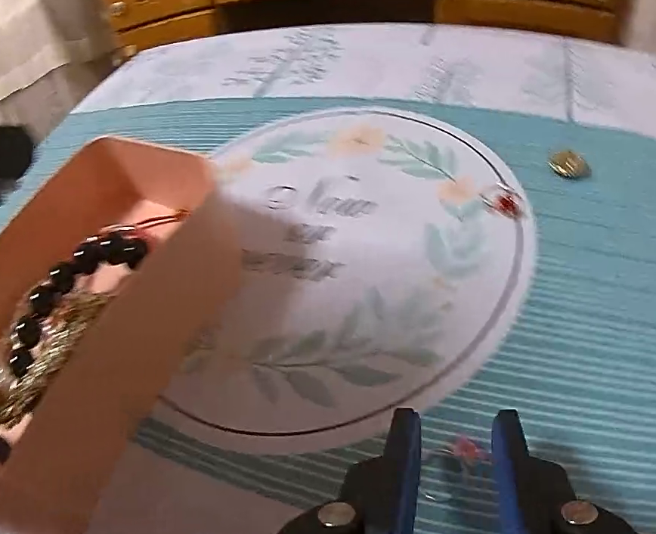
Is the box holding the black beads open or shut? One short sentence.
The box is open at the top.

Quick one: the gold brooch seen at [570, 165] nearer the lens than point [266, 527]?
No.

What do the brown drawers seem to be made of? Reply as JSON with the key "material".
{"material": "wood"}

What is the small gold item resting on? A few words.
a teal and white patterned tablecloth

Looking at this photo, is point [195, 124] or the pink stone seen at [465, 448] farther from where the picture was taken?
Point [195, 124].

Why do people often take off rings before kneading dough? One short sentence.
They take them off so that dough doesn't get stuck in them.

